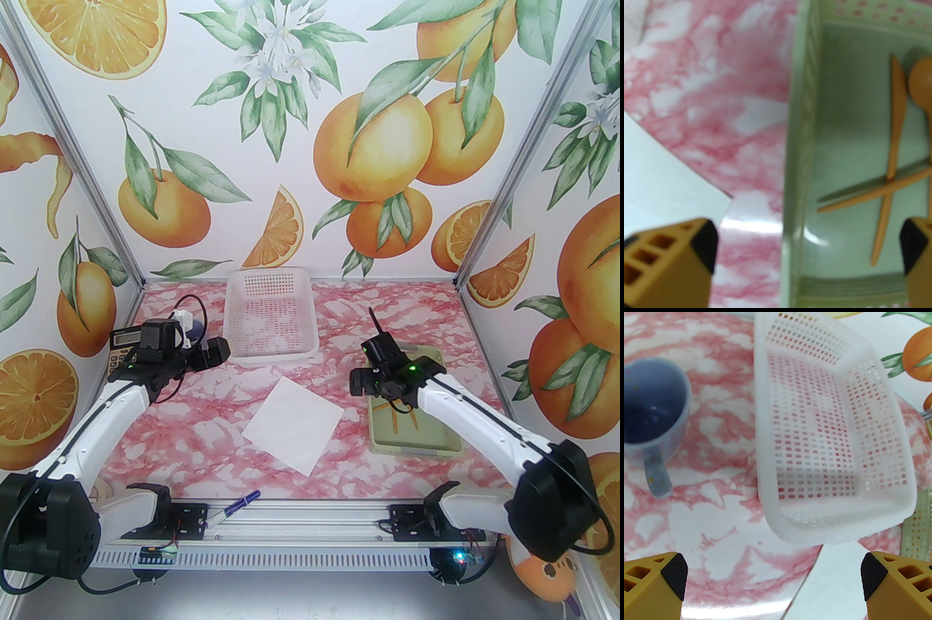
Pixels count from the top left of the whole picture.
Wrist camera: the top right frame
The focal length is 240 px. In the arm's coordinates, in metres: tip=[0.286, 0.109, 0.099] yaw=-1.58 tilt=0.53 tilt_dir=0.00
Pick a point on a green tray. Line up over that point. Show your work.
Green tray: pixel (795, 125)
Where the gripper would land: (813, 185)
Error right in the image ≈ -0.008 m
Error up in the image ≈ 0.047 m
Image right, in the arm's axes = (cos(yaw), sin(yaw)) = (cos(-1.58), sin(-1.58)) = (-0.009, -1.000)
Image up, in the arm's axes = (-sin(yaw), cos(yaw)) = (1.000, -0.009)
Move = error right × image right + error up × image up = -0.008 × (-0.009, -1.000) + 0.047 × (1.000, -0.009) = (0.047, 0.008) m
New position = tip + move = (0.286, 0.109) + (0.047, 0.008) = (0.333, 0.117) m
Length of the move = √(0.047² + 0.008²) = 0.048 m
Already lined up (within 0.02 m)? 0.048 ≥ 0.02, so no
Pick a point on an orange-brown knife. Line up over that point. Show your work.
Orange-brown knife: pixel (898, 107)
Where the gripper would land: (813, 185)
Error right in the image ≈ 0.068 m
Error up in the image ≈ 0.063 m
Image right, in the arm's axes = (cos(yaw), sin(yaw)) = (cos(-1.58), sin(-1.58)) = (-0.009, -1.000)
Image up, in the arm's axes = (-sin(yaw), cos(yaw)) = (1.000, -0.009)
Move = error right × image right + error up × image up = 0.068 × (-0.009, -1.000) + 0.063 × (1.000, -0.009) = (0.062, -0.069) m
New position = tip + move = (0.286, 0.109) + (0.062, -0.069) = (0.348, 0.040) m
Length of the move = √(0.062² + (-0.069)²) = 0.093 m
Already lined up (within 0.02 m)? 0.093 ≥ 0.02, so no
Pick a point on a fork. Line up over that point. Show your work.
Fork: pixel (908, 178)
Where the gripper would land: (813, 185)
Error right in the image ≈ 0.079 m
Error up in the image ≈ 0.005 m
Image right, in the arm's axes = (cos(yaw), sin(yaw)) = (cos(-1.58), sin(-1.58)) = (-0.009, -1.000)
Image up, in the arm's axes = (-sin(yaw), cos(yaw)) = (1.000, -0.009)
Move = error right × image right + error up × image up = 0.079 × (-0.009, -1.000) + 0.005 × (1.000, -0.009) = (0.004, -0.079) m
New position = tip + move = (0.286, 0.109) + (0.004, -0.079) = (0.290, 0.030) m
Length of the move = √(0.004² + (-0.079)²) = 0.079 m
Already lined up (within 0.02 m)? 0.079 ≥ 0.02, so no
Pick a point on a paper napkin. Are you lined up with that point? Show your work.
Paper napkin: pixel (641, 168)
Where the gripper would land: (813, 185)
Error right in the image ≈ -0.174 m
Error up in the image ≈ 0.005 m
Image right, in the arm's axes = (cos(yaw), sin(yaw)) = (cos(-1.58), sin(-1.58)) = (-0.009, -1.000)
Image up, in the arm's axes = (-sin(yaw), cos(yaw)) = (1.000, -0.009)
Move = error right × image right + error up × image up = -0.174 × (-0.009, -1.000) + 0.005 × (1.000, -0.009) = (0.007, 0.174) m
New position = tip + move = (0.286, 0.109) + (0.007, 0.174) = (0.293, 0.283) m
Length of the move = √(0.007² + 0.174²) = 0.174 m
Lined up (within 0.02 m)? 0.174 ≥ 0.02, so no
